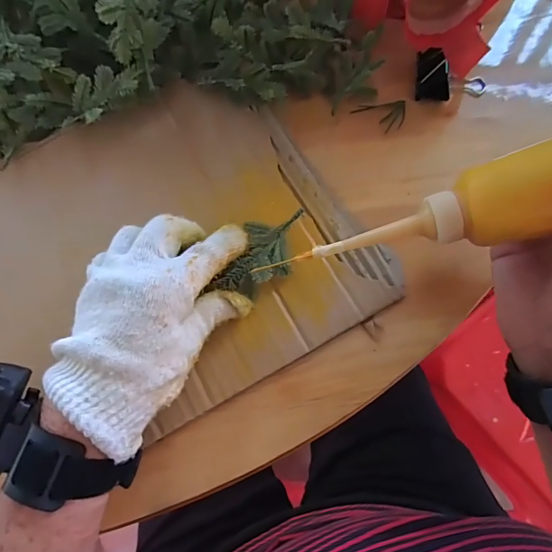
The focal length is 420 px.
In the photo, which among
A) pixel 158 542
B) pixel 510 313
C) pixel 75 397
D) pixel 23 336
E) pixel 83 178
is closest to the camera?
pixel 75 397

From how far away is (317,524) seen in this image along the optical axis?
34.3 cm

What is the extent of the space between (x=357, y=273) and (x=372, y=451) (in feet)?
0.88

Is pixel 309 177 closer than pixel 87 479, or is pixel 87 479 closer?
pixel 87 479

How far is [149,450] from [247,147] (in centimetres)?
23.4

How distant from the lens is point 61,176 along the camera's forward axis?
32.5 centimetres

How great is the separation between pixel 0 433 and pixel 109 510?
8.0cm

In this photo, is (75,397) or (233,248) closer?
(75,397)

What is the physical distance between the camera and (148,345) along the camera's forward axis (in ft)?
0.73

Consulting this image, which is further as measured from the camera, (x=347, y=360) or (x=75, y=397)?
(x=347, y=360)

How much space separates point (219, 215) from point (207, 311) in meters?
0.09

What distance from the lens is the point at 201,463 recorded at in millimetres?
270

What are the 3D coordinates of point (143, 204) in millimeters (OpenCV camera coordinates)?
(-102, -55, 321)

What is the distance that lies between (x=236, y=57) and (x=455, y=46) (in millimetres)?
179

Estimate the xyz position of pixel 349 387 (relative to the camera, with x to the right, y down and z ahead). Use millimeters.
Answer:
(50, 76, 282)

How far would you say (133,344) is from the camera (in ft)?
0.72

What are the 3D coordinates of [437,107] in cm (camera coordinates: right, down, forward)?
(13.9, -14.6, 35.9)

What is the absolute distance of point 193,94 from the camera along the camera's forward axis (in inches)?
13.75

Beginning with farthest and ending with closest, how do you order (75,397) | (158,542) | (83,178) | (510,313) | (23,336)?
(158,542) > (83,178) > (23,336) > (510,313) > (75,397)

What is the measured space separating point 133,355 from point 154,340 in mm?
13

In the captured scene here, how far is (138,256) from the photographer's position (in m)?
0.25

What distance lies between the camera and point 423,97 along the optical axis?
1.179 feet

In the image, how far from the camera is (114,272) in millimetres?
242
